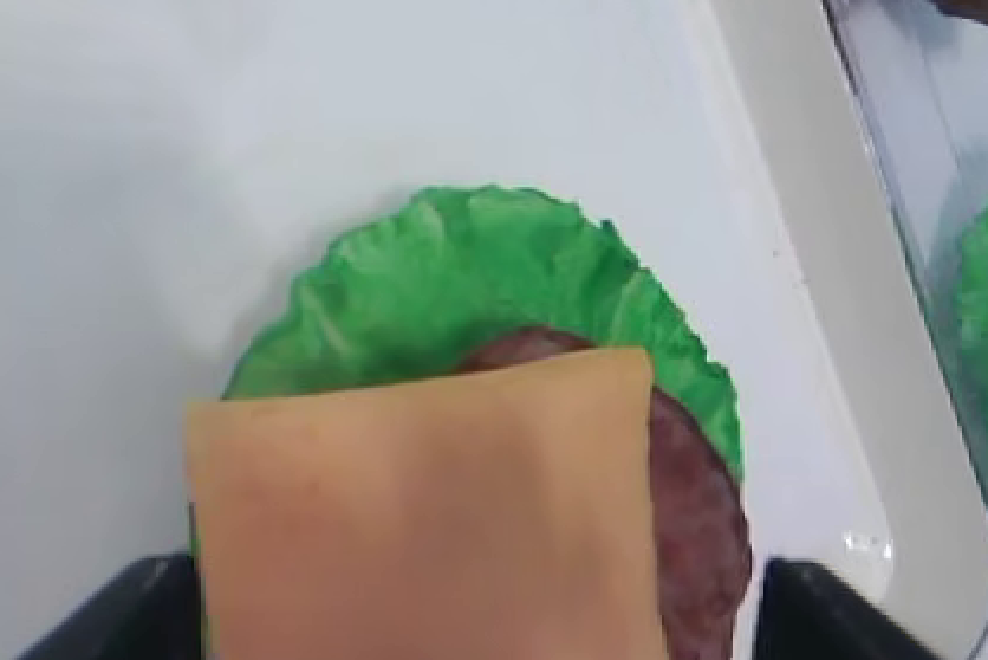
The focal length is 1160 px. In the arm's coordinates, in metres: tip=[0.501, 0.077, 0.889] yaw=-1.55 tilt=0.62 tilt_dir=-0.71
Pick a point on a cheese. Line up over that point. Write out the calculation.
Cheese: at (436, 637)
Where the gripper would land: (346, 562)
Gap right in the picture ≈ 0.014 m
Gap up in the picture ≈ -0.011 m
Picture right, in the arm's axes = (cos(yaw), sin(yaw)) = (cos(-1.55), sin(-1.55)) = (0.021, -1.000)
Picture up, in the arm's axes = (-sin(yaw), cos(yaw)) = (1.000, 0.021)
Move = gap right × picture right + gap up × picture up = 0.014 × (0.021, -1.000) + (-0.011) × (1.000, 0.021) = (-0.011, -0.014) m
Goal = tip + move = (0.501, 0.077) + (-0.011, -0.014) = (0.490, 0.063) m
Length of the move = √((-0.011)² + (-0.014)²) = 0.018 m
Lined up before the move (within 0.02 m)? 0.018 < 0.02, so yes
